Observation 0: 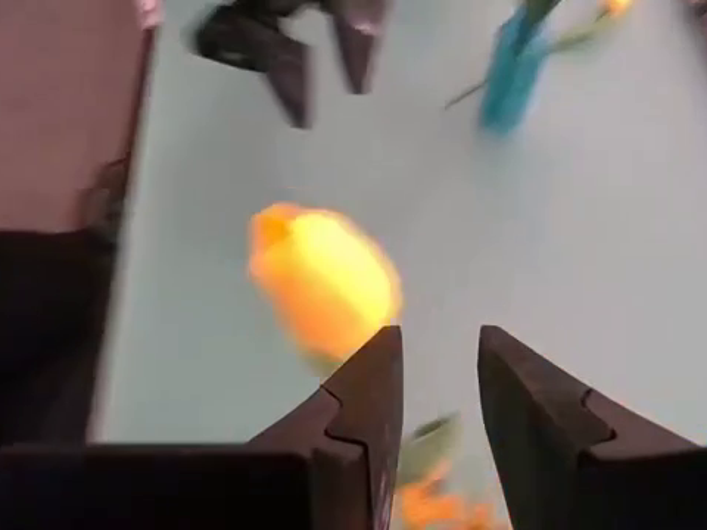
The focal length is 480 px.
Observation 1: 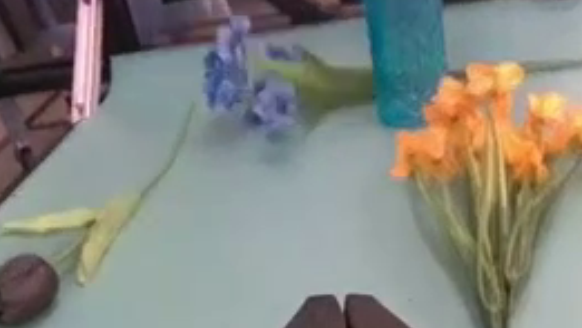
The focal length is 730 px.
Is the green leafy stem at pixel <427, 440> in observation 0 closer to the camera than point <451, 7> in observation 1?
Yes.
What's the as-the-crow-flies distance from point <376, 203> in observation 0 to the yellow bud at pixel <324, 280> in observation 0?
0.412 m.
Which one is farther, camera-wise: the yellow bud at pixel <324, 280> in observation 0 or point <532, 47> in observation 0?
Point <532, 47> in observation 0.
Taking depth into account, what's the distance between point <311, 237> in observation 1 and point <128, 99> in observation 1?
0.347 m.
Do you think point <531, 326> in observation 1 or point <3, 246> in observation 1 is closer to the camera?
Point <531, 326> in observation 1.
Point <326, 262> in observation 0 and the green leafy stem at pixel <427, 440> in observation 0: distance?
0.345 m.
